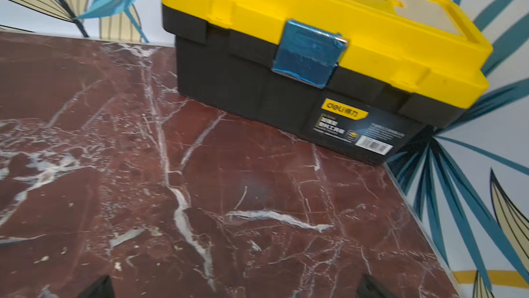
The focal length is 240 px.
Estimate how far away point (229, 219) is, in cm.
27.9
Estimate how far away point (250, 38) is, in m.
0.274
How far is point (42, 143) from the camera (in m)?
0.293
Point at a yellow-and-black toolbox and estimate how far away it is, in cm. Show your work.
Location: (317, 48)
Opposite edges: (162, 2), (473, 101)
Apparent size = √((473 − 162)² + (101 − 2)²) = 326 px
True size ≈ 34.6 cm
Depth = focal length × true size ÷ apparent size = 240 × 34.6 ÷ 326 = 25.5 cm
